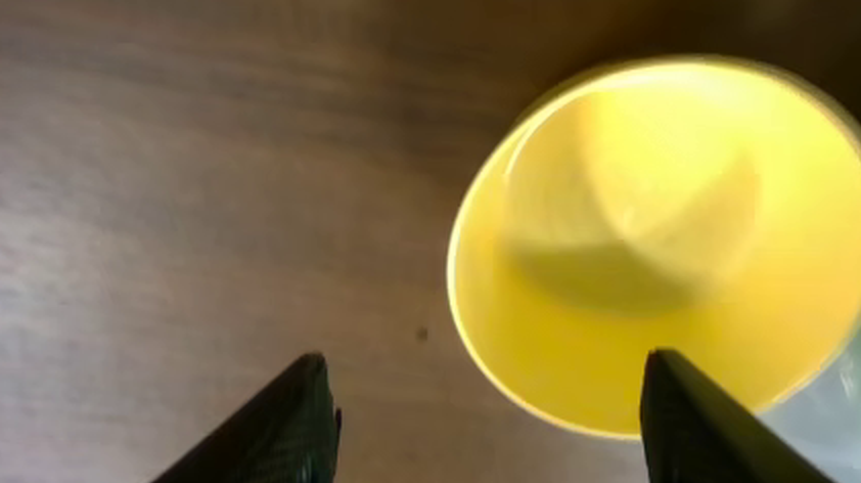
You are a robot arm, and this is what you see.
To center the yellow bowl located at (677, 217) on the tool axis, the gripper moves 62mm to the right and 46mm down.
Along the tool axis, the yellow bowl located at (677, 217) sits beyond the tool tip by 120mm.
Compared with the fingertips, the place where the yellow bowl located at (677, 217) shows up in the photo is higher.
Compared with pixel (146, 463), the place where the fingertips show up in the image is higher.
